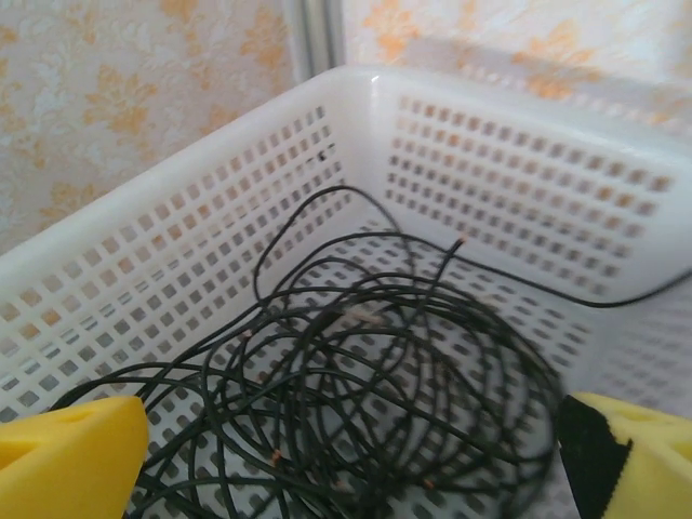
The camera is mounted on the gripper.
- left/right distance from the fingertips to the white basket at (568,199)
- Right by 12.7 centimetres.
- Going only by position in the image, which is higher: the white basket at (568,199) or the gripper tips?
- The white basket at (568,199).
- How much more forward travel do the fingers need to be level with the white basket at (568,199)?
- 16.7 centimetres.
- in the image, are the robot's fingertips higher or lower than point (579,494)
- Higher.
